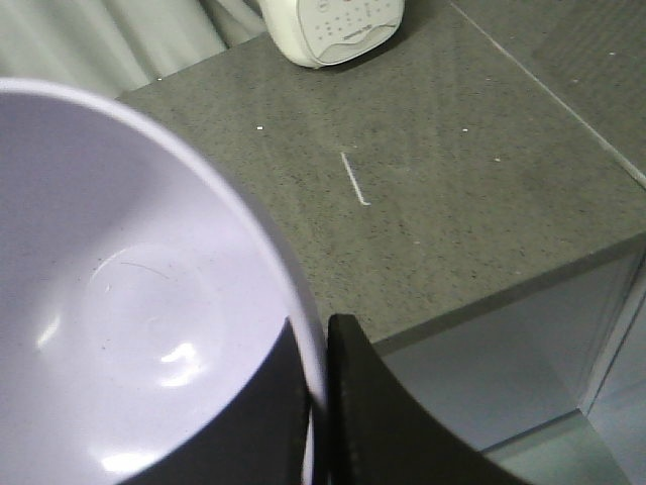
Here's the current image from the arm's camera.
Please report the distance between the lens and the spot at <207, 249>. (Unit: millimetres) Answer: 149mm
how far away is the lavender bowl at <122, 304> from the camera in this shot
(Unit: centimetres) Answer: 16.3cm
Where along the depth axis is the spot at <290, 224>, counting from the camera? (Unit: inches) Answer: 24.1in
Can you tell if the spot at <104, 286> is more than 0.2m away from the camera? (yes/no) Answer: No
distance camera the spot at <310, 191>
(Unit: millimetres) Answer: 637mm
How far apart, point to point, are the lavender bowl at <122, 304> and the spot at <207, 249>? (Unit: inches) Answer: 1.5in
